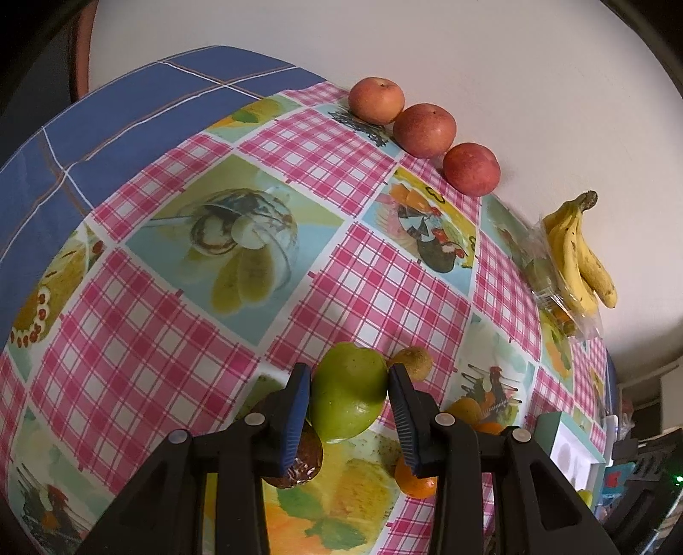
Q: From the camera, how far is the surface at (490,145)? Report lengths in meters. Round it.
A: 0.30 meters
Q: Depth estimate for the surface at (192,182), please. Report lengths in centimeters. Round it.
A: 16 centimeters
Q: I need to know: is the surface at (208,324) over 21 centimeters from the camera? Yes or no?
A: no
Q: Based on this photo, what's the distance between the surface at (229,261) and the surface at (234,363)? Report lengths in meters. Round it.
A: 0.06 meters
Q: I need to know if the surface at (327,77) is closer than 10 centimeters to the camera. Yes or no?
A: no
